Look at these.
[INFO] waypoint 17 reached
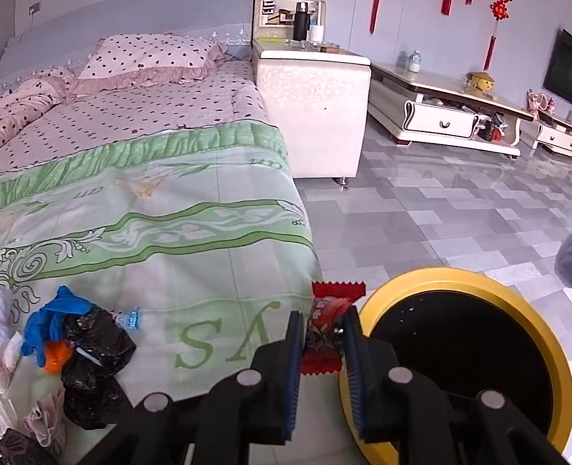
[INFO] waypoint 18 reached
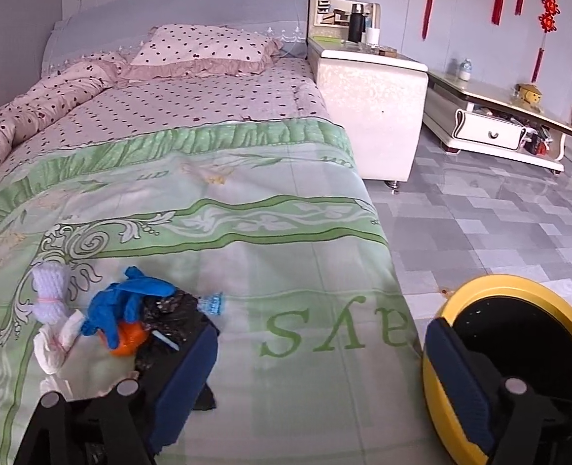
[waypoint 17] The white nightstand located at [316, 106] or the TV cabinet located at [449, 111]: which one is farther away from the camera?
Of the two, the white nightstand located at [316, 106] and the TV cabinet located at [449, 111], the farther is the TV cabinet.

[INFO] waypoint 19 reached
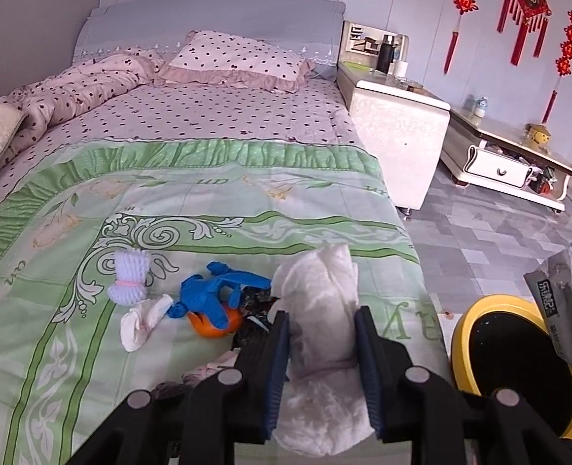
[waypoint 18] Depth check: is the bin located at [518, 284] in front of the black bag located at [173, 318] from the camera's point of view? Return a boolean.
False

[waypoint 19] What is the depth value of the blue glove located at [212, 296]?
The camera's distance to the blue glove located at [212, 296] comes out to 32.8 centimeters.

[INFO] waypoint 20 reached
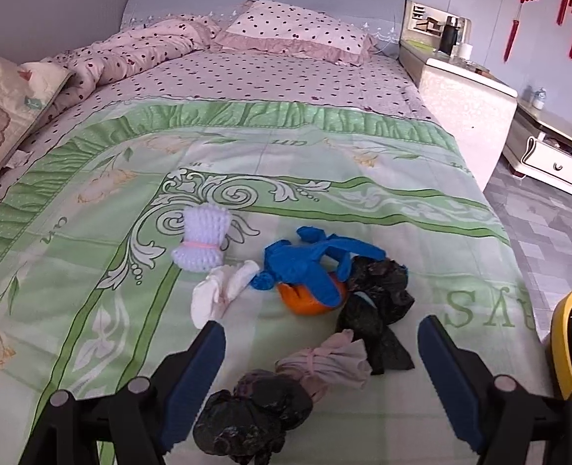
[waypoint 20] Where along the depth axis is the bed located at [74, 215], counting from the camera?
The distance between the lens and the bed located at [74, 215] is 39.3 centimeters.

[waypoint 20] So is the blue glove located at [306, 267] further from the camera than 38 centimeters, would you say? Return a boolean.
False

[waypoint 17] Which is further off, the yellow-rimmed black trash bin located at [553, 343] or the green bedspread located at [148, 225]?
As for the yellow-rimmed black trash bin located at [553, 343] and the green bedspread located at [148, 225], the farther away is the green bedspread.

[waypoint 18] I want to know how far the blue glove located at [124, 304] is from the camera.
From the look of it, the blue glove located at [124, 304] is 25.7 centimeters from the camera.

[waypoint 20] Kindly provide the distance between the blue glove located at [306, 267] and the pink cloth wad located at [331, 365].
The vector from the blue glove located at [306, 267] to the pink cloth wad located at [331, 365] has a length of 9.9 centimeters.

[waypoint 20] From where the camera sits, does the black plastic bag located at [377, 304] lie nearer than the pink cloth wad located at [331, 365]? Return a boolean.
False

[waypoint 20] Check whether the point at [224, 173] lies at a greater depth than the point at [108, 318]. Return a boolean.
True

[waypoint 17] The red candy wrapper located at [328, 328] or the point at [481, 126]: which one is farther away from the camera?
Of the red candy wrapper located at [328, 328] and the point at [481, 126], the one farther from the camera is the point at [481, 126].

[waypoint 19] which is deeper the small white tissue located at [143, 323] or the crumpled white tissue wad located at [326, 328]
Out of the small white tissue located at [143, 323] and the crumpled white tissue wad located at [326, 328], the one further from the camera is the small white tissue.

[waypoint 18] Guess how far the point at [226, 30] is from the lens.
Measured from the camera, the point at [226, 30] is 142.7 centimeters away.

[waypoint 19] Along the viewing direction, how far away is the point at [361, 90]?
The point at [361, 90] appears at a camera distance of 114.1 centimeters.

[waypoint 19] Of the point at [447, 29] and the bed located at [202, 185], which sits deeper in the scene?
Of the point at [447, 29] and the bed located at [202, 185], the more remote from the camera is the point at [447, 29].

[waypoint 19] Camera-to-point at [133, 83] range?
From the lens, the point at [133, 83] is about 135.9 centimeters away.

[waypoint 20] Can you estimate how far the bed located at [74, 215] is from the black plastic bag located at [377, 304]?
A straight line from the black plastic bag located at [377, 304] to the bed located at [74, 215] would be 44.9 centimeters long.

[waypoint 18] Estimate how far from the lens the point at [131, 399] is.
The picture puts the point at [131, 399] at a depth of 6.8 centimeters.

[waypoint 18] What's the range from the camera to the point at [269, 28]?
The distance from the camera to the point at [269, 28] is 153.0 centimeters.

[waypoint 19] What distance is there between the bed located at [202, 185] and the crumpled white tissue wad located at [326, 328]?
A string stretched from the bed located at [202, 185] to the crumpled white tissue wad located at [326, 328] would measure 56.7 centimeters.

